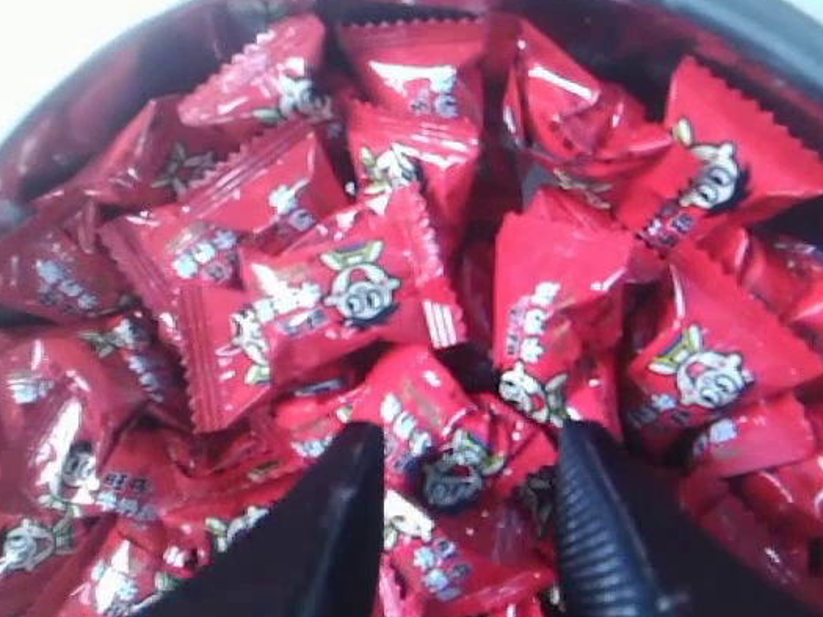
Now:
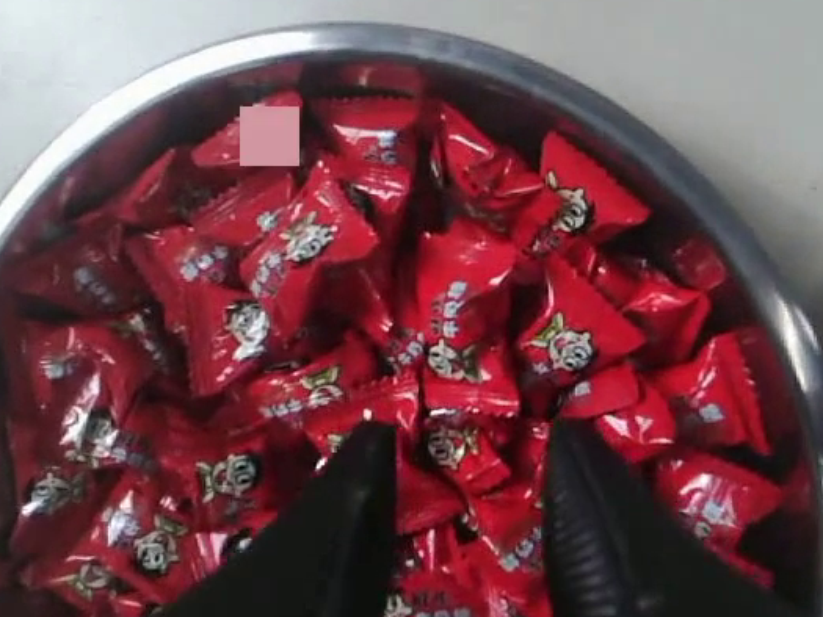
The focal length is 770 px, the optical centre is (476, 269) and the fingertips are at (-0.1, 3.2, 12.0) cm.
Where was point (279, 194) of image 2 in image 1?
[298, 163]
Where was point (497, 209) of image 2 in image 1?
[601, 176]
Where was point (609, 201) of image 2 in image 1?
[773, 161]
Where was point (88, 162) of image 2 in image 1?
[49, 121]
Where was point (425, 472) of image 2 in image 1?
[502, 534]
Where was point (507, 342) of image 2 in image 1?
[614, 366]
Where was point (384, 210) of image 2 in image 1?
[443, 184]
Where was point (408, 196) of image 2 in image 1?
[474, 161]
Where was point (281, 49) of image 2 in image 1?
out of view
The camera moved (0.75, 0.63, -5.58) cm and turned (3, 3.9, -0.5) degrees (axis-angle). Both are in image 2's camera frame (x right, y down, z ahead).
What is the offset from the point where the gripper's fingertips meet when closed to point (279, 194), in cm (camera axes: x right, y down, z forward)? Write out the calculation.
In image 1: (298, 163)
Lens distortion: small
Corrected for the turn = (298, 163) rotated by (-3, -3.9, 0.5) degrees = (244, 200)
Disparity in x = 244 - 279 = -35 px
Pixels from centre = 244 - 476 = -232 px
Depth = (focal length * move right - pixels from centre * move ahead) / disparity = (770 * 0.75 - (-232) * (-5.58)) / (-35) = (577.5 - 1294.56) / (-35) = -717.06 / (-35) = 20.5 cm
Right of the camera = (x - centre x) * depth / focal length = (279 - 476) * 20.5 / 770 = -5.2 cm
Down from the camera = (y - centre y) * depth / focal length = (194 - 269) * 20.5 / 770 = -2.0 cm
From the fingertips = (right, down, depth) - fingertips = (-5.2, -2.0, 20.5) - (-0.1, 3.2, 12.0) = (-5.1, -5.2, 8.5) cm
Would closing now pinch that exact spot? no
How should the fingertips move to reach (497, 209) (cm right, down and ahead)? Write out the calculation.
In image 1: (601, 176)
Lens distortion: small
Corrected for the turn = (601, 176) rotated by (-3, -3.9, 0.5) degrees = (548, 218)
Disparity in x = 548 - 497 = 51 px
Pixels from centre = 548 - 476 = 72 px
Depth = (focal length * move right - pixels from centre * move ahead) / disparity = (770 * 0.75 - 72 * (-5.58)) / 51 = (577.5 - (-401.76)) / 51 = 979.26 / 51 = 19.2 cm
Right of the camera = (x - centre x) * depth / focal length = (497 - 476) * 19.2 / 770 = 0.5 cm
Down from the camera = (y - centre y) * depth / focal length = (209 - 269) * 19.2 / 770 = -1.5 cm
From the fingertips = (right, down, depth) - fingertips = (0.5, -1.5, 19.2) - (-0.1, 3.2, 12.0) = (0.6, -4.7, 7.2) cm
Would closing now pinch that exact spot? no
